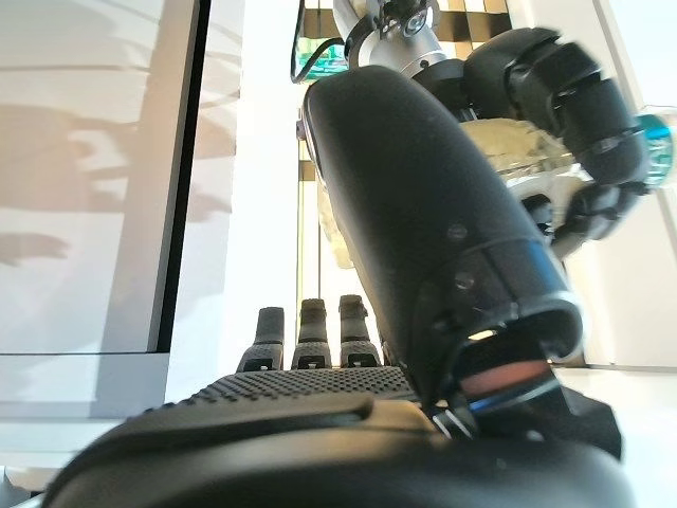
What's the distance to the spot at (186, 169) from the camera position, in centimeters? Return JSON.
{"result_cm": 31.3}
